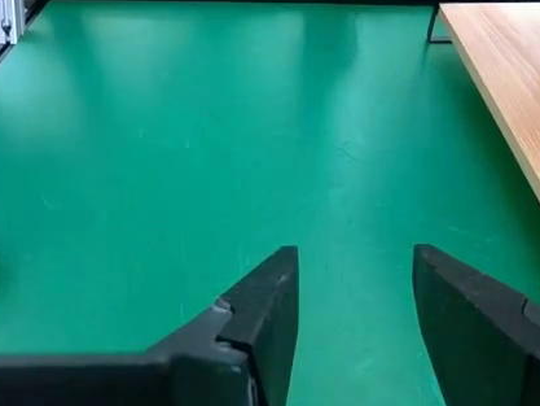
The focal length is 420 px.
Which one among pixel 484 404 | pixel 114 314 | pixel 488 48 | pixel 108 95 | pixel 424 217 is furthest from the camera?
pixel 108 95

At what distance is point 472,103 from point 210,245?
0.296m

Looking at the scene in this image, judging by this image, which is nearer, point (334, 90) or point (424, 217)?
point (424, 217)

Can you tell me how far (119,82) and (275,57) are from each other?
16.7cm

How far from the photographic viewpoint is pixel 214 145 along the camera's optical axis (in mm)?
386

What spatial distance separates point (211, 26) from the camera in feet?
1.701

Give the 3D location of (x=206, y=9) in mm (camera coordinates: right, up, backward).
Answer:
(-80, 249, -547)

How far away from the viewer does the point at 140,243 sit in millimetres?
326

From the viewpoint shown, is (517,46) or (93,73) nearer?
(517,46)

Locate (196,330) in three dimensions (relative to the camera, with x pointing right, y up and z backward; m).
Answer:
(-0.011, -0.019, -0.067)

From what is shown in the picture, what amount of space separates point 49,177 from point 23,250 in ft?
0.240

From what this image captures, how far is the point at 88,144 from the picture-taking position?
0.395 metres

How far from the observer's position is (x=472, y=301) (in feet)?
0.230

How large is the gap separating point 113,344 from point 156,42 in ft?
1.169

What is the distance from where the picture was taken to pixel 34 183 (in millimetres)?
369

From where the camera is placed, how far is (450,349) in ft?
0.263

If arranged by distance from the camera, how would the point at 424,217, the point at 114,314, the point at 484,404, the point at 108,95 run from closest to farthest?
the point at 484,404, the point at 114,314, the point at 424,217, the point at 108,95

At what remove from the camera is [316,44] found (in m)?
0.485

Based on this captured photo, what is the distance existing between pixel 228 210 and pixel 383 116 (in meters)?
0.180

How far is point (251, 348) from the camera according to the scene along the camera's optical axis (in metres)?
0.062

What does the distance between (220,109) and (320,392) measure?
0.275 metres

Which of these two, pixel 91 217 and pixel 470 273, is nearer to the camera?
pixel 470 273

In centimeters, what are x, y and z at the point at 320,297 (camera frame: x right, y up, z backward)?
(3.5, -6.5, -28.9)
